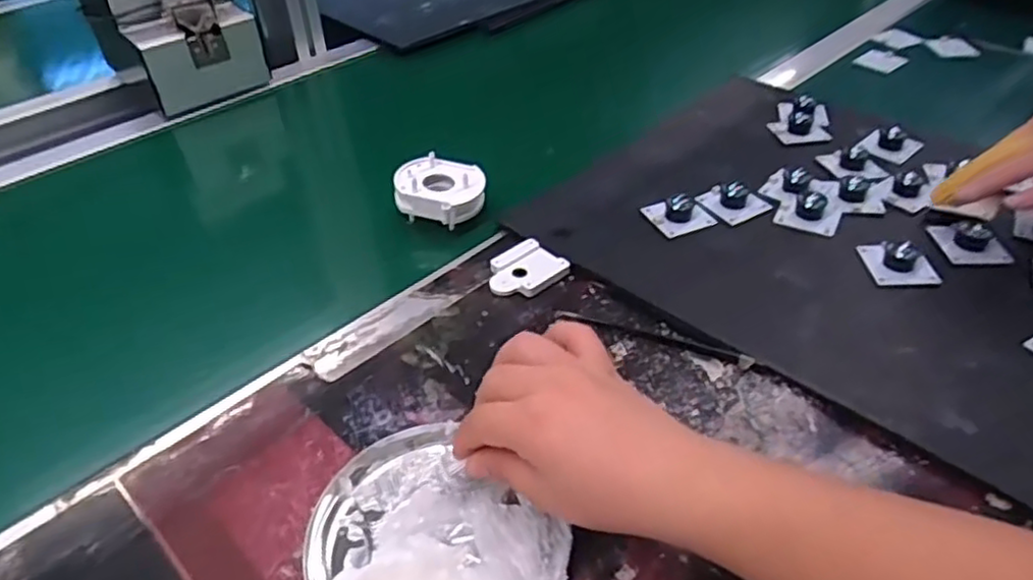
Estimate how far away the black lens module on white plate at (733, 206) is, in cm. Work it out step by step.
Edge pixels: (695, 198), (772, 207)
Real size ≈ 6.2 cm
Size in the image = √((772 − 695)² + (207 − 198)²) = 78 px
Focal length ≈ 700 px
Distance = focal length × real size ÷ size in the image = 700 × 6.2 ÷ 78 = 55.6 cm
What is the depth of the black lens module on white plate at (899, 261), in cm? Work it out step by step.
Edge pixels: (855, 247), (941, 282)
Real size ≈ 6.4 cm
Size in the image = √((941 − 855)² + (282 − 247)²) = 93 px
Distance = focal length × real size ÷ size in the image = 700 × 6.4 ÷ 93 = 48.2 cm
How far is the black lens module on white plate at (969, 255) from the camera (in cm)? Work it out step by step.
Edge pixels: (926, 227), (1013, 262)
Real size ≈ 6.8 cm
Size in the image = √((1013 − 926)² + (262 − 227)²) = 94 px
Distance = focal length × real size ÷ size in the image = 700 × 6.8 ÷ 94 = 50.6 cm
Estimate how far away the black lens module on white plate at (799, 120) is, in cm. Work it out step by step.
Edge pixels: (767, 123), (829, 123)
Real size ≈ 5.9 cm
Size in the image = 829 − 767 = 62 px
Distance = focal length × real size ÷ size in the image = 700 × 5.9 ÷ 62 = 66.6 cm
